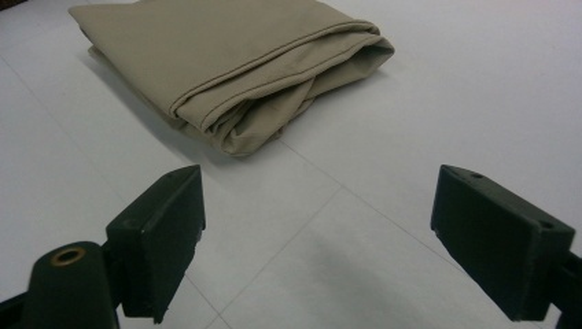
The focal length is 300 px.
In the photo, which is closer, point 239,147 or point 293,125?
point 239,147

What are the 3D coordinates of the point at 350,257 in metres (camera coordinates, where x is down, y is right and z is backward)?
(0.047, 0.030, -0.150)

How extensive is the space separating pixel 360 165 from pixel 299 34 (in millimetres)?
94

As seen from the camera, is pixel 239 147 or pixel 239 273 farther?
pixel 239 147

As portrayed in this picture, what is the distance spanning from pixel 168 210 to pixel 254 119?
0.367ft

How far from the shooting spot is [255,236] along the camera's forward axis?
0.158 metres

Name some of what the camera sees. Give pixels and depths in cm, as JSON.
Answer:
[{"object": "cloth", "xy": [227, 62], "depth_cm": 18.0}]

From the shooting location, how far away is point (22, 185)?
0.181 metres

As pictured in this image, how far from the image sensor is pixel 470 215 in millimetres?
81

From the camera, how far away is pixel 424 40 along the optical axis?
0.248 metres

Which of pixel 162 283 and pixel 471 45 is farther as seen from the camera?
pixel 471 45

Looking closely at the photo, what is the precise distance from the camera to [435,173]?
0.176 m

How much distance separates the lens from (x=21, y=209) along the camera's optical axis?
0.172m

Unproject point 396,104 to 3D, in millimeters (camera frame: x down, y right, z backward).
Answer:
(-41, 73, -207)

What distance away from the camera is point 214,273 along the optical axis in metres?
0.148

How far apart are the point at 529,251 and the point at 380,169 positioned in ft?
0.375

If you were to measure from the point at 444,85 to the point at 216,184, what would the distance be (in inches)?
6.91

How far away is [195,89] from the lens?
16.6 cm
